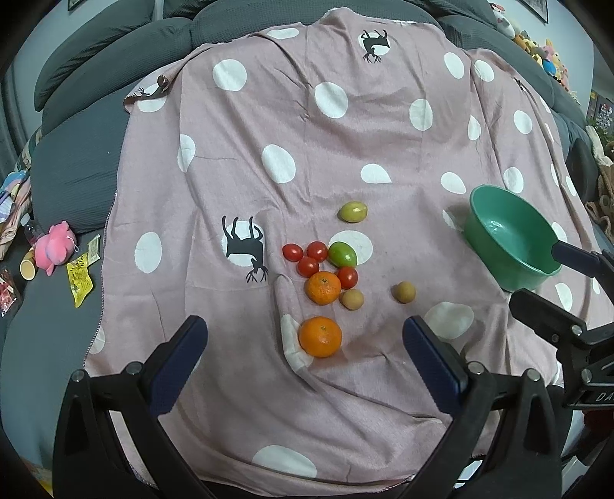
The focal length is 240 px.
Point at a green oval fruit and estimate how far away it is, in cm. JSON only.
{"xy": [352, 212], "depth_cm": 37.7}
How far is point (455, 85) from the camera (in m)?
0.35
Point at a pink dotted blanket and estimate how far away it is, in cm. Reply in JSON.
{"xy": [254, 137], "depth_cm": 35.9}
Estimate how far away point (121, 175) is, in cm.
32.4
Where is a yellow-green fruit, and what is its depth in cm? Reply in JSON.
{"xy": [403, 291], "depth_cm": 27.5}
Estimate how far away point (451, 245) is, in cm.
31.3
